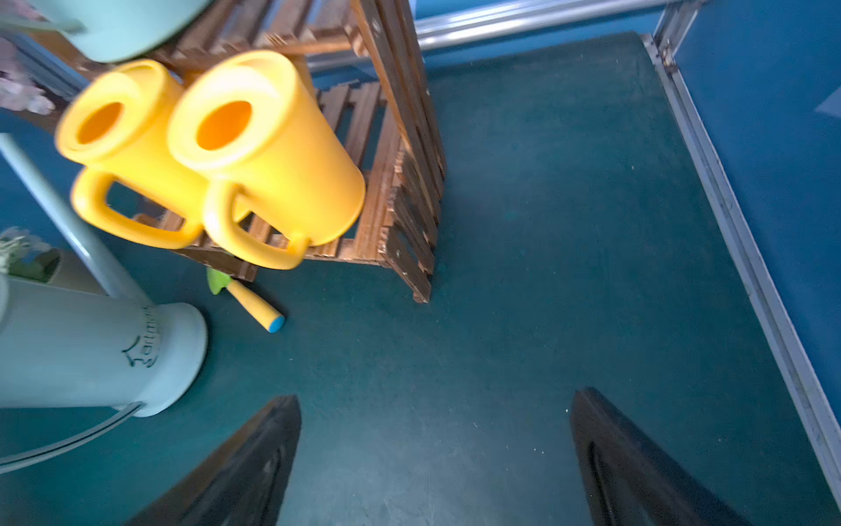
* **jaw alignment to the yellow can at <252, 134>:** left 11 centimetres; up 7 centimetres
* **forward distance from the jaw tips along the tool axis to the yellow can at <252, 134>:** 13 centimetres
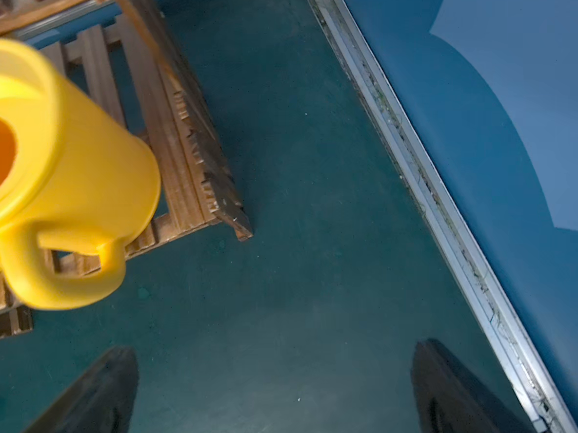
* **jaw alignment to the yellow can at <74, 180>:** left 10 centimetres; up 2 centimetres
* **forward distance from the jaw tips along the tool axis to the yellow can at <74, 180>:** 9 centimetres
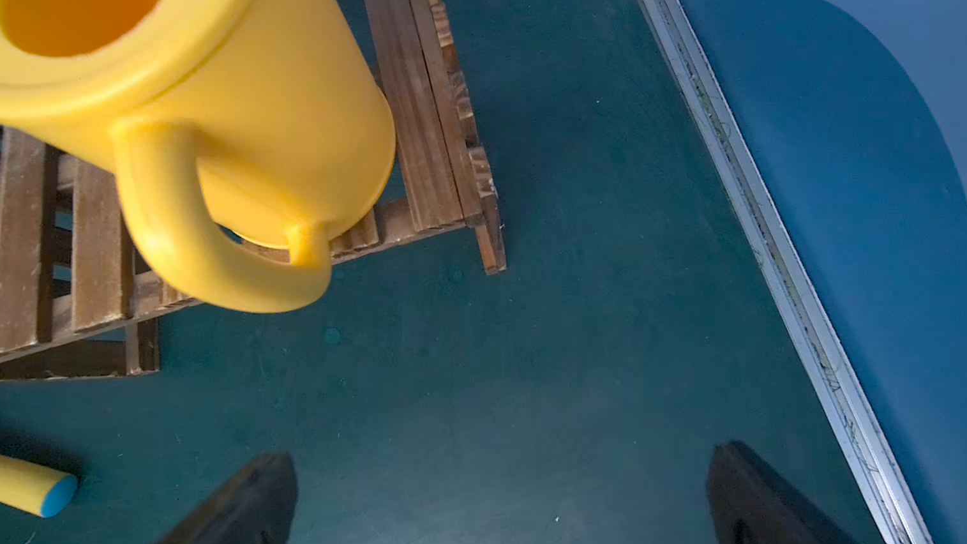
* **jaw alignment to the yellow can:** left 7 centimetres; up 6 centimetres
* **forward distance from the jaw tips along the tool axis to the yellow can:** 5 centimetres
